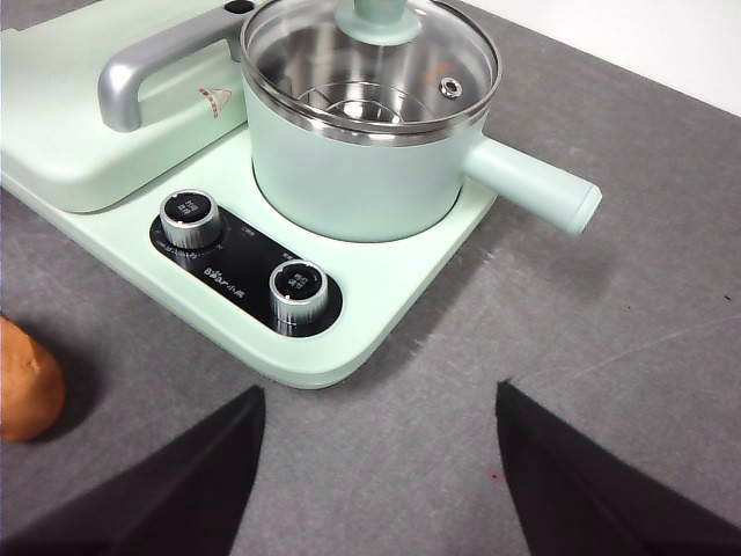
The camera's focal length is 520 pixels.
Relative to the pot handle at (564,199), is the small knob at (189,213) on the left or the right in the image?
Options: left | right
left
Is it true that advancing the gripper 30 cm would make its fingertips overshoot the pot handle?
Options: Yes | No
Yes
